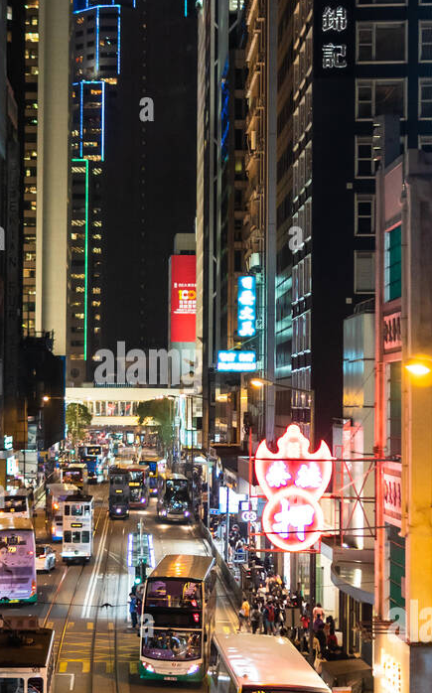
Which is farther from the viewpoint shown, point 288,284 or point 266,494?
point 288,284

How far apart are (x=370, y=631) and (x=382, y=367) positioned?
557 centimetres

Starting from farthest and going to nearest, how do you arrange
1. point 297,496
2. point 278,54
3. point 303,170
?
point 278,54, point 303,170, point 297,496

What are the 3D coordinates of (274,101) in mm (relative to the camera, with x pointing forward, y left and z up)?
(67621, -3371, 14235)

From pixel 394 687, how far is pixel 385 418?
20.8 feet

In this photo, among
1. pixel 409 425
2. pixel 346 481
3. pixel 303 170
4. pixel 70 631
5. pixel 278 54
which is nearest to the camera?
pixel 409 425

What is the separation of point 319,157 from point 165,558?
2095 centimetres

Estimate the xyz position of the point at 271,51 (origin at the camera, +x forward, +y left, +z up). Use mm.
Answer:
(68939, -3247, 17478)

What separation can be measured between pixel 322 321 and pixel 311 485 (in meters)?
22.5

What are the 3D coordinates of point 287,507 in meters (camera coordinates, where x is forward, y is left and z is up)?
(27.65, -1.74, -3.94)

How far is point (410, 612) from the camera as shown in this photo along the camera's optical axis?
20.7m

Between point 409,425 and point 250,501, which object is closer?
point 409,425

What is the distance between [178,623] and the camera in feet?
118

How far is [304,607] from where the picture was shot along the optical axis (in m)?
45.1

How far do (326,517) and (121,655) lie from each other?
10.0 metres

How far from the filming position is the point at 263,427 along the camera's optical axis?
68248 mm

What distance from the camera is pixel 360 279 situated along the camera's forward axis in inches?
2015

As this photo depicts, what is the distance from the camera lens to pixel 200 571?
3731 centimetres

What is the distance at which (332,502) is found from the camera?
144 feet

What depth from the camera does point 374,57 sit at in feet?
168

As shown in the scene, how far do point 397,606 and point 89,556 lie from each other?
46.3 m

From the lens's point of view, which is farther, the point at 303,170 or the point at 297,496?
the point at 303,170

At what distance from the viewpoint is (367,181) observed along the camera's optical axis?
167ft
